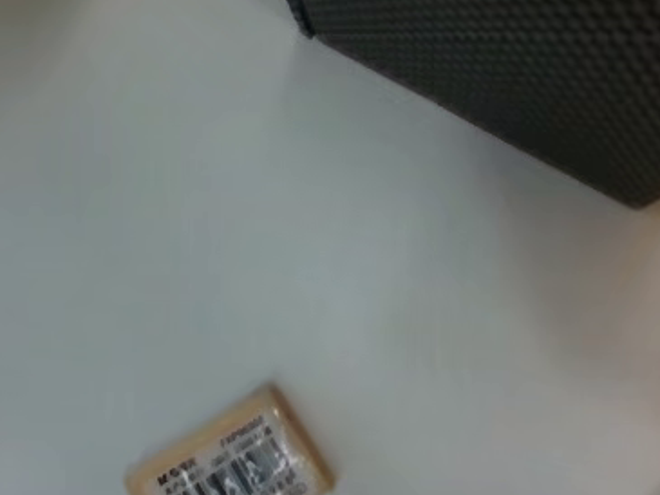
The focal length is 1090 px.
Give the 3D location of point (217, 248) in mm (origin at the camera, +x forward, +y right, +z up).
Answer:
(207, -21, 0)

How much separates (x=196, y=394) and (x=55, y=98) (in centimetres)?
6.4

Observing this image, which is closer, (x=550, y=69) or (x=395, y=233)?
(x=550, y=69)

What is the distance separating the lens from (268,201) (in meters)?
0.206

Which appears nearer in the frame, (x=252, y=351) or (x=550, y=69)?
(x=550, y=69)

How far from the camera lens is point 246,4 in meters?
0.211

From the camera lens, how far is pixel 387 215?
0.204 meters

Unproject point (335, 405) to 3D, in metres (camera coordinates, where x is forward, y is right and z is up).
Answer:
(0.201, 0.001, -0.029)

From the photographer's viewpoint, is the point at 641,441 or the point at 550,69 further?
the point at 641,441

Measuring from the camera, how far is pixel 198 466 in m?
0.192

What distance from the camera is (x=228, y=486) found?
191 millimetres

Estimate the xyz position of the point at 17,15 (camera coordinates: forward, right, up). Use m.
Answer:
(0.215, -0.061, 0.045)

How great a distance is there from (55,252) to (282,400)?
0.053 metres

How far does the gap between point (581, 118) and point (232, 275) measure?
0.074 metres

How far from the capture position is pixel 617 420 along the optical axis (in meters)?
0.197

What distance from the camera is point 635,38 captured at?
0.119 metres

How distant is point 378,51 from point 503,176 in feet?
0.111

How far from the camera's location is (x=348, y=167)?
0.206 m

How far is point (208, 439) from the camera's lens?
7.60 inches

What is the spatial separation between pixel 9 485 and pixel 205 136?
7.7 cm
